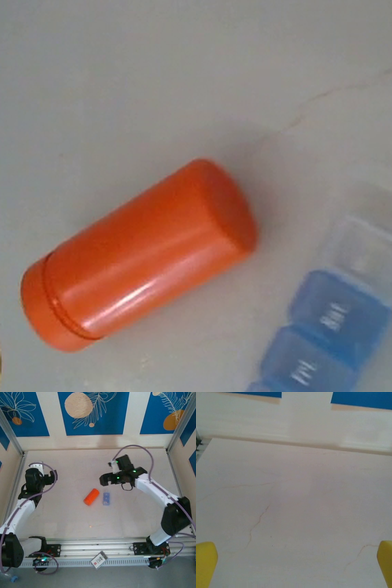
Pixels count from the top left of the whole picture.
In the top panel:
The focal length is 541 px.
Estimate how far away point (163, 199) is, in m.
0.241
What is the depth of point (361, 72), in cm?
27.1
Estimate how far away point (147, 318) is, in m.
0.286
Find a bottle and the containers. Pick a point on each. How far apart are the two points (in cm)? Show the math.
Bottle: at (139, 251), depth ≈ 23.7 cm
Containers: at (331, 352), depth ≈ 23.2 cm
Offset across the image ≈ 9.4 cm
Depth offset = 23.7 − 23.2 = 0.5 cm
Straight-line distance = √(offset across the image² + depth offset²) = √(9.4² + 0.5²) = 9.4 cm
